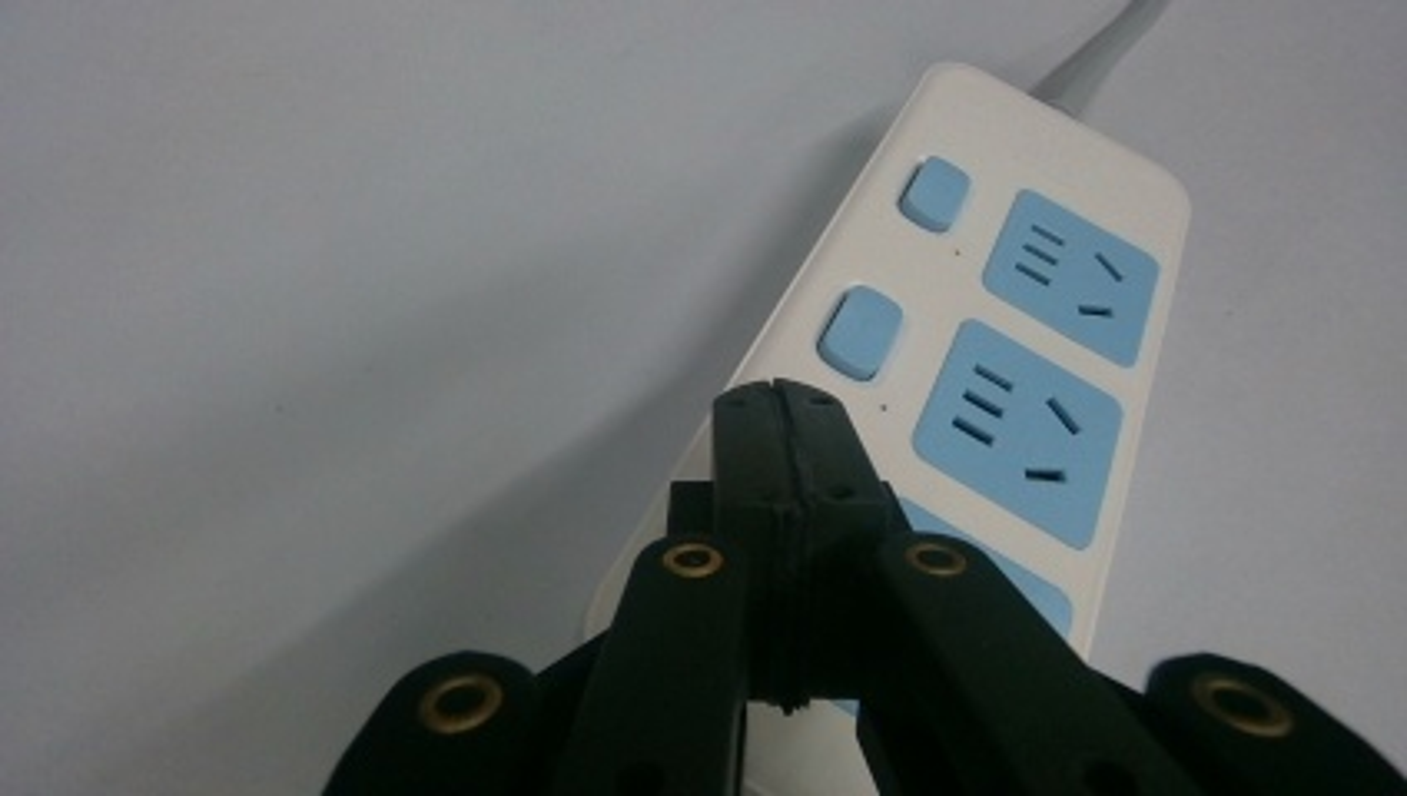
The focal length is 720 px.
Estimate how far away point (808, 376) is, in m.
0.124
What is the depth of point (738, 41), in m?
0.206
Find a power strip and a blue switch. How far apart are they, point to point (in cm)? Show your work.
Power strip: at (970, 316), depth ≈ 13.7 cm
Blue switch: at (861, 330), depth ≈ 12.8 cm
Difference in the image plane ≈ 2.3 cm
Depth difference = 13.7 − 12.8 = 0.9 cm
Distance = √(difference in the image plane² + depth difference²) = √(2.3² + 0.9²) = 2.5 cm
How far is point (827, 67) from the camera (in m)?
0.209
